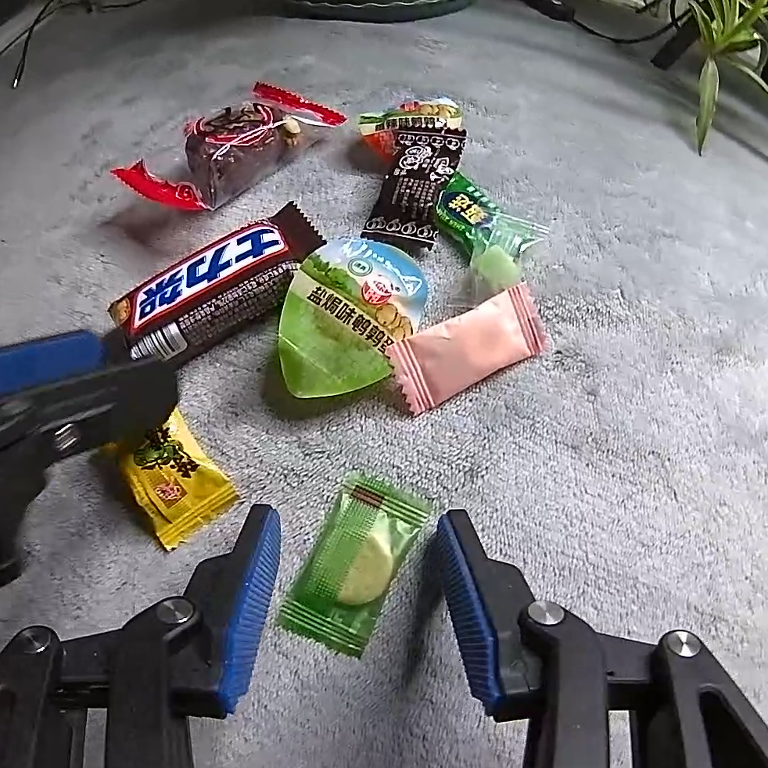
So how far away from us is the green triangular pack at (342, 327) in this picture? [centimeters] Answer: approx. 13.4 centimeters
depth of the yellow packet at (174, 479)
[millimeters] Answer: approx. 129 millimeters
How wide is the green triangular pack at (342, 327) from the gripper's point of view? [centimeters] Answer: approx. 3.5 centimeters
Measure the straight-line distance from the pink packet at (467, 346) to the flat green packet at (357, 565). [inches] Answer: approx. 2.7 inches
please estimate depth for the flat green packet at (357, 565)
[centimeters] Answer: approx. 12.4 centimeters
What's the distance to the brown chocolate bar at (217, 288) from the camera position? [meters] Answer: approx. 0.142 meters
